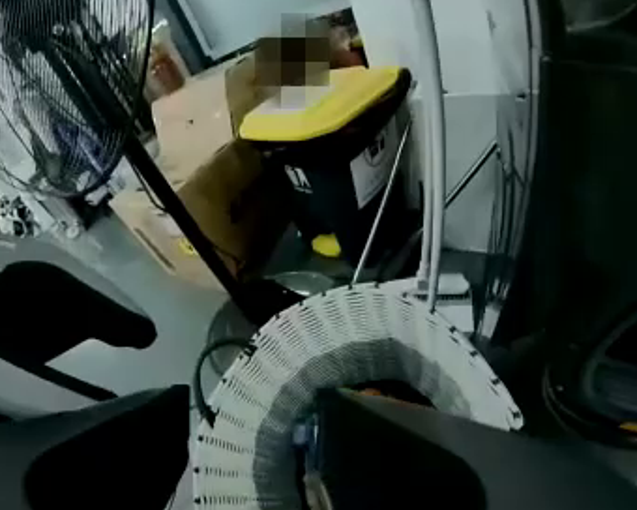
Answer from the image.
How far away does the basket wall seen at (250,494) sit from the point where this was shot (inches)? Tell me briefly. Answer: The range from the camera to the basket wall seen at (250,494) is 13.8 in.
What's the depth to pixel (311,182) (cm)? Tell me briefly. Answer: The camera is separated from pixel (311,182) by 78.5 cm.
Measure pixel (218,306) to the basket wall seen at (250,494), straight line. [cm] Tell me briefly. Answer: Measured in 3D, the distance from pixel (218,306) to the basket wall seen at (250,494) is 76.3 cm.
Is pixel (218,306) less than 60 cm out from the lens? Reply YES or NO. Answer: NO.
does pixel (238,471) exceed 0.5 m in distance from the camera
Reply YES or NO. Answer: NO.
